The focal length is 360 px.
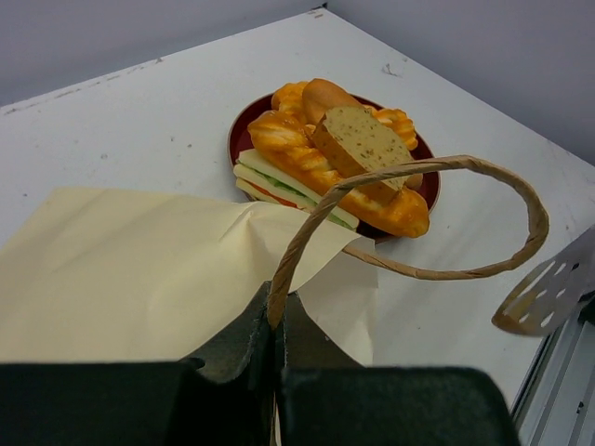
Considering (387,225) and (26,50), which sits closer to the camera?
(387,225)

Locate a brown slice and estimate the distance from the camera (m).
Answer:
(358, 139), 0.369 m

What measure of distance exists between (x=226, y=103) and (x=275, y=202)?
0.787 ft

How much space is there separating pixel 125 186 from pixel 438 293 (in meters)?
0.399

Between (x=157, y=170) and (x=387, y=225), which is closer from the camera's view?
(x=387, y=225)

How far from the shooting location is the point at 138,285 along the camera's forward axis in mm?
258

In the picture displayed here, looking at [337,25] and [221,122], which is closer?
[221,122]

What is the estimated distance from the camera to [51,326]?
0.257 metres

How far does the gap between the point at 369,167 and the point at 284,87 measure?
0.830 feet

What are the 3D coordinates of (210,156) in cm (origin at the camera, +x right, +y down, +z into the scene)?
(-12.7, -9.5, 49.7)

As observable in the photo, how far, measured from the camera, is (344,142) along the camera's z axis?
1.170 ft

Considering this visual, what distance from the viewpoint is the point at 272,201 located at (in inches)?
16.62

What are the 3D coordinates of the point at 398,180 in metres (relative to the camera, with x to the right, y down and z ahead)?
(0.096, -0.046, 0.365)

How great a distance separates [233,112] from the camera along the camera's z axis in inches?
22.09

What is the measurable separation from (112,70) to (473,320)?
0.654 meters

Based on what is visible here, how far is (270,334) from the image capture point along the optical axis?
0.094 meters

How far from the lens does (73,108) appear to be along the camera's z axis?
50.7 cm

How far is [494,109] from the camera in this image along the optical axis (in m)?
0.706
